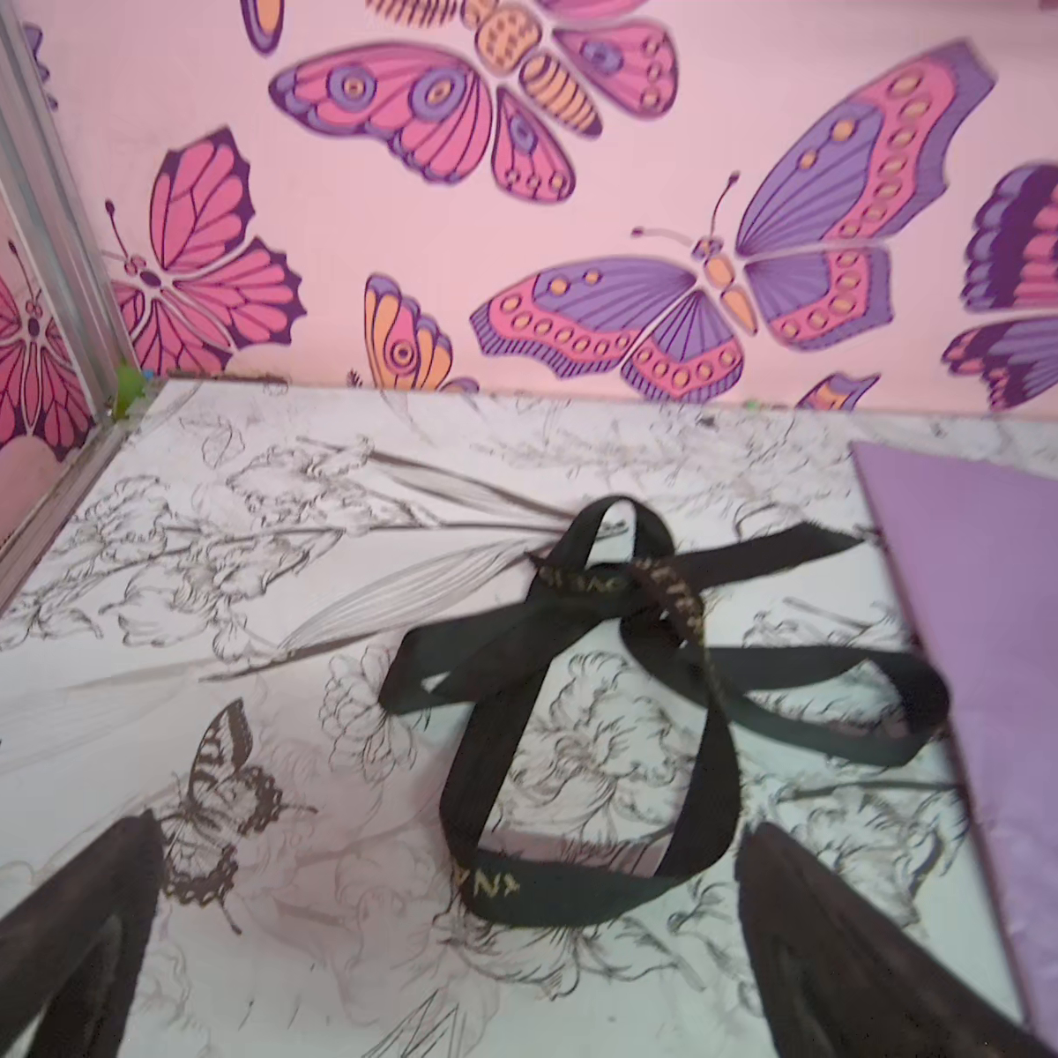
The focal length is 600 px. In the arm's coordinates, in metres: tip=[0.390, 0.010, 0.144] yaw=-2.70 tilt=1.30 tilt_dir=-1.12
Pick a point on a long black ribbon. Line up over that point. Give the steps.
Long black ribbon: pixel (496, 747)
Going straight down, the gripper lands at: (441, 1045)
Gap right in the image ≈ 0.024 m
Gap up in the image ≈ 0.095 m
Image right, in the arm's axes = (cos(yaw), sin(yaw)) = (cos(-2.70), sin(-2.70)) = (-0.904, -0.427)
Image up, in the arm's axes = (-sin(yaw), cos(yaw)) = (0.427, -0.904)
Move = gap right · image right + gap up · image up = 0.024 · (-0.904, -0.427) + 0.095 · (0.427, -0.904) = (0.019, -0.096) m
Target = tip + move = (0.390, 0.010) + (0.019, -0.096) = (0.409, -0.086) m
Distance to move = √(0.019² + (-0.096)²) = 0.098 m
Lined up to begin with (within 0.02 m)? 0.098 ≥ 0.02, so no
